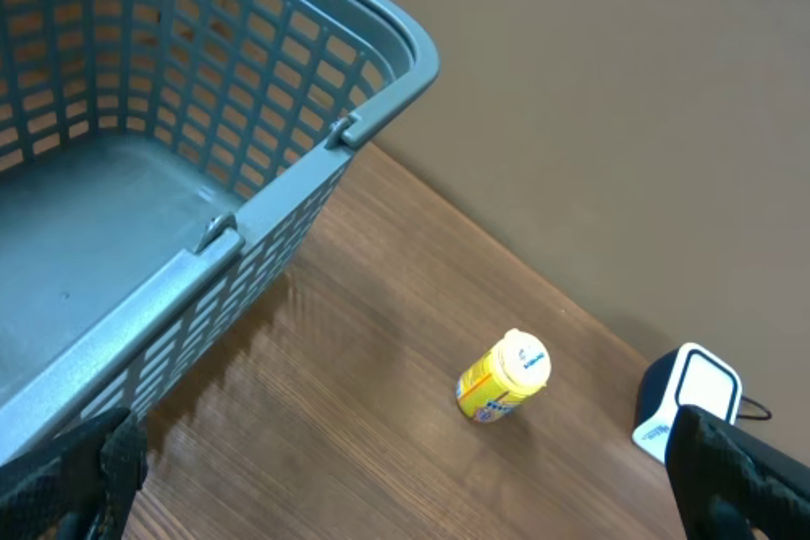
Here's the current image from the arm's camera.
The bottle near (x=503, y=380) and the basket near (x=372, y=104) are 29.1 centimeters apart.
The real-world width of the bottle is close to 5.5 centimeters.
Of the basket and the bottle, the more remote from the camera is the bottle.
